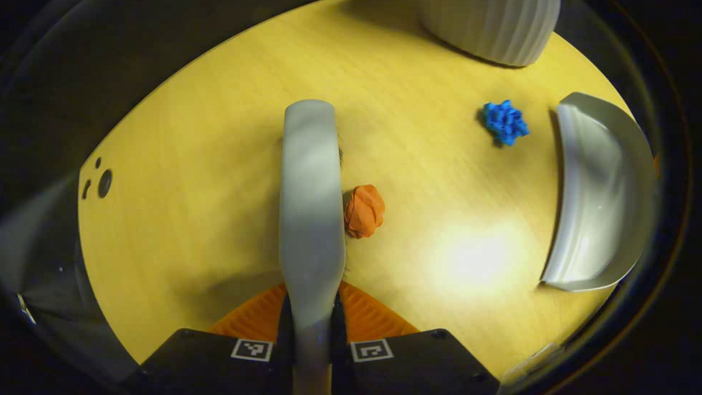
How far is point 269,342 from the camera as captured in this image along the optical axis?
0.240 feet

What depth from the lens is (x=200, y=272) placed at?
17.0 centimetres

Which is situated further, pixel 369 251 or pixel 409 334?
pixel 369 251

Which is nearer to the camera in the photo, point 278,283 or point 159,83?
point 278,283

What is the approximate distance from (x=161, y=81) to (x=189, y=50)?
74 mm

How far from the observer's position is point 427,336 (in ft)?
0.263

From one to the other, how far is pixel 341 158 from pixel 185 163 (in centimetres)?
17.1

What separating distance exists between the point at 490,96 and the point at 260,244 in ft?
0.866

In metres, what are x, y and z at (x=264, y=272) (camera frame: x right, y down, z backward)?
(-0.065, 0.068, -0.163)

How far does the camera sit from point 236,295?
0.160 metres

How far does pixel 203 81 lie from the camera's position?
0.751 ft

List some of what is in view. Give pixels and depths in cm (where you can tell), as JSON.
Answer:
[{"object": "white ribbed garbage bin", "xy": [481, 1]}, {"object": "crumpled blue scrap", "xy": [504, 122]}, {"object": "yellow wooden bench", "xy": [194, 202], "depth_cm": 18.8}, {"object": "dustpan", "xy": [601, 192]}, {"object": "crumpled orange scrap", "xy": [363, 210], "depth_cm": 14.8}, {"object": "small broom", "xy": [310, 202], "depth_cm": 12.8}]

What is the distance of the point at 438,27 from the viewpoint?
178mm

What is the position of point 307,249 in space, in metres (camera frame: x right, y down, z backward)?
(-0.023, 0.032, -0.119)

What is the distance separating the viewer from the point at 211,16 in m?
0.168

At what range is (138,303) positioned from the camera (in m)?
0.163

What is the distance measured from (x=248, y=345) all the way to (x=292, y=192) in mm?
95
